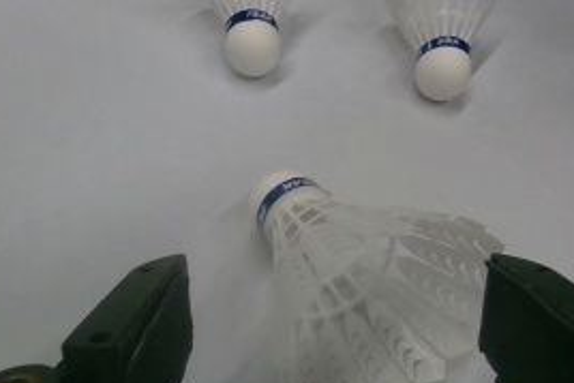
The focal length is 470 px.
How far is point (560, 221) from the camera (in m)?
0.186
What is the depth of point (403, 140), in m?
0.208
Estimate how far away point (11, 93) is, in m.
0.202
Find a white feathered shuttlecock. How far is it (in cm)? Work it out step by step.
Position in the image: (251, 60)
Edge pixels: (225, 38), (279, 38)
Size in pixels = 279 − 225 = 54 px
Real size ≈ 2.5 cm
Depth = focal length × real size / size in pixels = 470 × 2.5 / 54 = 21.8 cm
